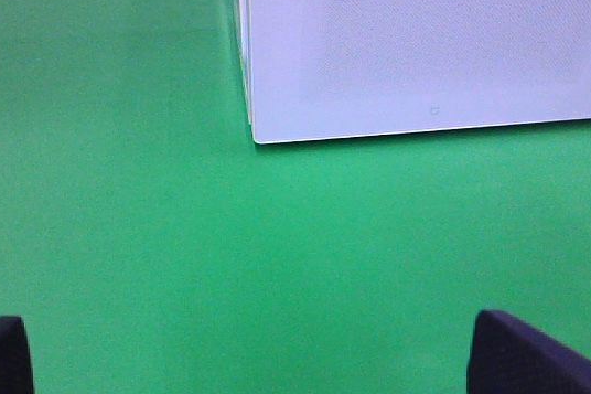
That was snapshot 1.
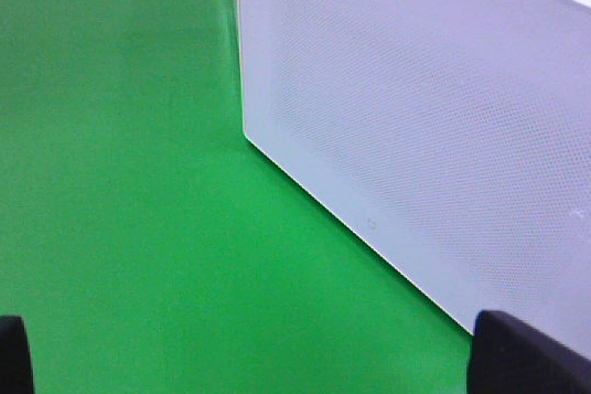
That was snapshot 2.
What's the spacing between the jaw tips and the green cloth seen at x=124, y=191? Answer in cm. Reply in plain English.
Approximately 43.0 centimeters.

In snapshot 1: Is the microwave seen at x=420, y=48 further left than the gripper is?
No.

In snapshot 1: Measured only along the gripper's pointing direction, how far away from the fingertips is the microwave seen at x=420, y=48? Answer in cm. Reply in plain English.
39.7 centimeters from the fingertips.

